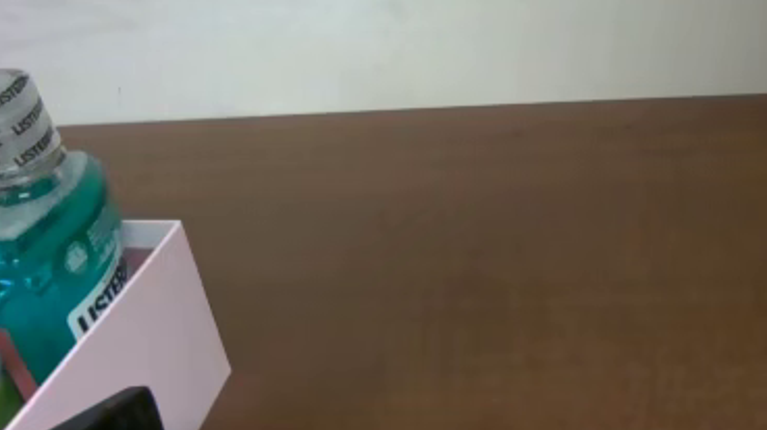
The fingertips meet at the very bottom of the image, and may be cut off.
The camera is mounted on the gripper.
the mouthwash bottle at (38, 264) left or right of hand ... Left.
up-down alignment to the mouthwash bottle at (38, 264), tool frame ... 1.9in down.
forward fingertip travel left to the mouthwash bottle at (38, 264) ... 4.7in.
